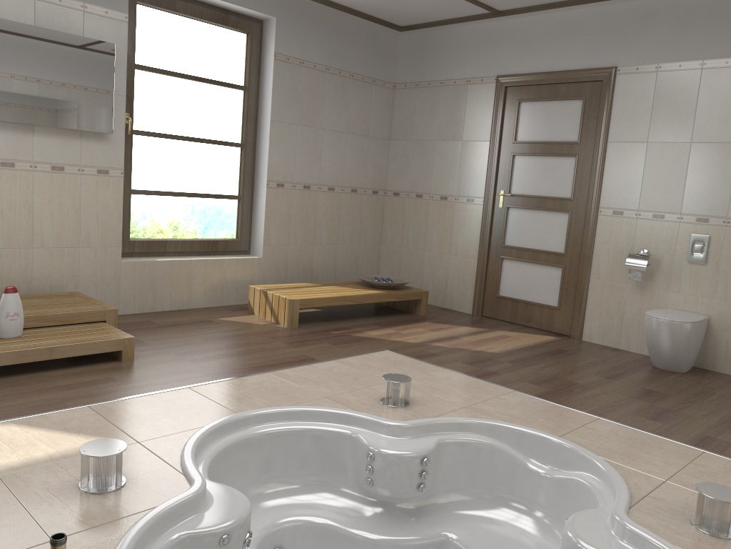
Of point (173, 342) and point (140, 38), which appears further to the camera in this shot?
point (140, 38)

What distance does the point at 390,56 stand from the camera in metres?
6.28

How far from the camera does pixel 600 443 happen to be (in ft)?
9.52

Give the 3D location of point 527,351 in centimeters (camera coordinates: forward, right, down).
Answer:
(457, 117, 55)

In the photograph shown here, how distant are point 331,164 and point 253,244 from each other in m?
1.07

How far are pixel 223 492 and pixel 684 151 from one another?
12.9 feet

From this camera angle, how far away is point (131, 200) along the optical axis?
4.82m

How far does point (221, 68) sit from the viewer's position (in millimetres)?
5188

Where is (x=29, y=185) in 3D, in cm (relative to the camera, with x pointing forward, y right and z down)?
(412, -218, -58)

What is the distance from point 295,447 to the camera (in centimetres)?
295

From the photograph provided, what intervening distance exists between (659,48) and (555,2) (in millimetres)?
860

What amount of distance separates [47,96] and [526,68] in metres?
3.68

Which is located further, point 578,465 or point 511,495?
point 511,495

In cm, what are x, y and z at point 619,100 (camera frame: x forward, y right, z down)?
(481, 193, -132)

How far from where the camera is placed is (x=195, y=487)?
2152mm

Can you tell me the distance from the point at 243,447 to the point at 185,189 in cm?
290

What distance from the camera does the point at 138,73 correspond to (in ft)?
15.4

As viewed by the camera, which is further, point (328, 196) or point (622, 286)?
point (328, 196)

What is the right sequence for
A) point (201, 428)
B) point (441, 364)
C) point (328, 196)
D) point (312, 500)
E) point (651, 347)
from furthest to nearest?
1. point (328, 196)
2. point (651, 347)
3. point (441, 364)
4. point (312, 500)
5. point (201, 428)

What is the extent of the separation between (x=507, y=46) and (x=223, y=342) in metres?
3.50

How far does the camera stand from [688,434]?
123 inches

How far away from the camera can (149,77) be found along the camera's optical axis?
15.7ft

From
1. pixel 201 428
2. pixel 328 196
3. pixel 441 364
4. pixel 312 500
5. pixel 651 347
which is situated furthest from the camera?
pixel 328 196
